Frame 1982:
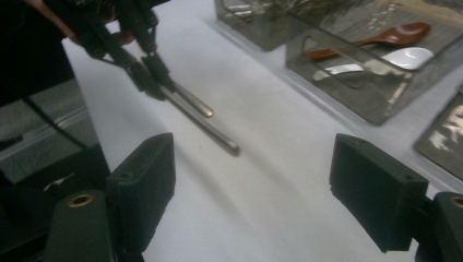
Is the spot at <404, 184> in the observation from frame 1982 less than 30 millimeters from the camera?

no

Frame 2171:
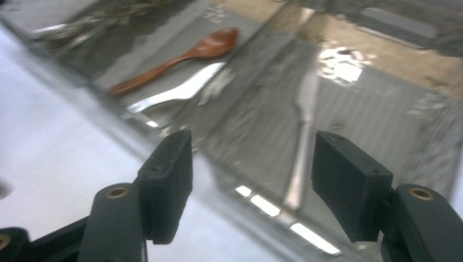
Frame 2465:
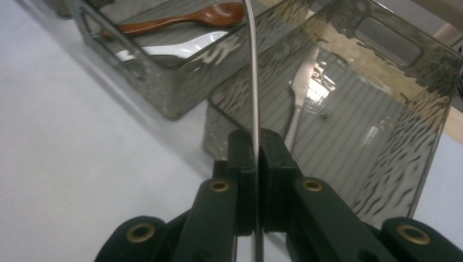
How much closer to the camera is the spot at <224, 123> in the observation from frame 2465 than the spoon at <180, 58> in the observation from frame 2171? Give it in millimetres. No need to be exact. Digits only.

138

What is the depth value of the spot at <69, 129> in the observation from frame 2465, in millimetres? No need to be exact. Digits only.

214

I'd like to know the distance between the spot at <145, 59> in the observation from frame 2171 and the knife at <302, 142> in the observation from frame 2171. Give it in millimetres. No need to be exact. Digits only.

235

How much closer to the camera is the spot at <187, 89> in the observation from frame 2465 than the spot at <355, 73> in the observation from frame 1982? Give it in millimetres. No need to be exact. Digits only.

76

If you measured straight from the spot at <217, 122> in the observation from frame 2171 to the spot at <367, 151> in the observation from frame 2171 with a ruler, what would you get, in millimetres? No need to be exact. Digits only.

164

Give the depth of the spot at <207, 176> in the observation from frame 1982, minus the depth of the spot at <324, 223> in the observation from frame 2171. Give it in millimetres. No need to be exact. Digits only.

32

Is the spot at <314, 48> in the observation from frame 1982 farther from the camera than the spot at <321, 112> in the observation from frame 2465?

yes

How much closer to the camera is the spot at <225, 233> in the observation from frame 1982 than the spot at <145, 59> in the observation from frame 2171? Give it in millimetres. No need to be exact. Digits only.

117

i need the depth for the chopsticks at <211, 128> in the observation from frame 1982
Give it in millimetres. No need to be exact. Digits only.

272

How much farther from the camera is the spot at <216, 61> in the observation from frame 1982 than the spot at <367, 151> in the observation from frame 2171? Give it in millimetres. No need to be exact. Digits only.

116

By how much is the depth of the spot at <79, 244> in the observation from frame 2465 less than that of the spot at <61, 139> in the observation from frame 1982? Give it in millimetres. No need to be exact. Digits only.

1036

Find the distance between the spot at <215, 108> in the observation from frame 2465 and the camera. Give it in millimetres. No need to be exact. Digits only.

162

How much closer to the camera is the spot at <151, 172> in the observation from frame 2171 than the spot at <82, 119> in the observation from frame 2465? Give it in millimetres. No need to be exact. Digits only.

152

